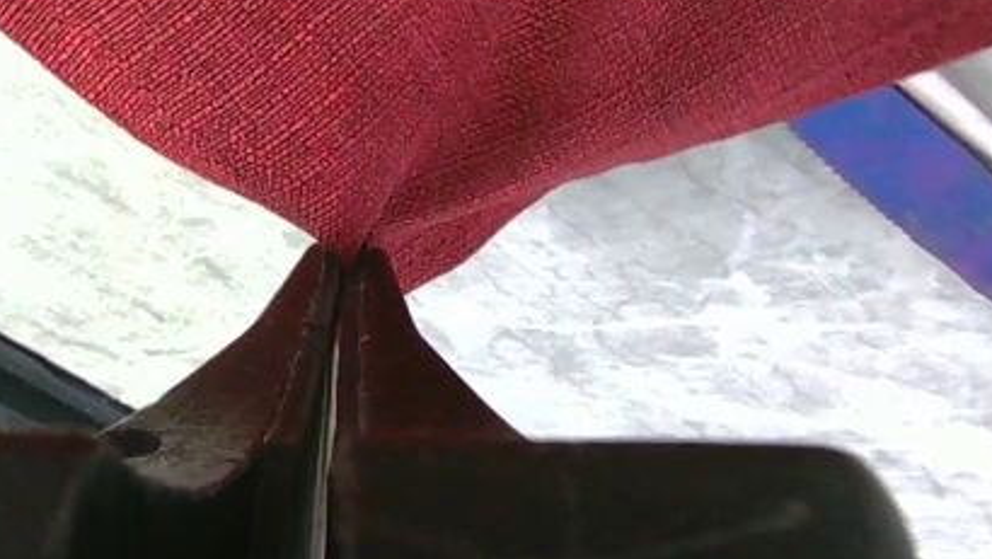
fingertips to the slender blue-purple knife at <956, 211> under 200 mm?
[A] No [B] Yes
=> B
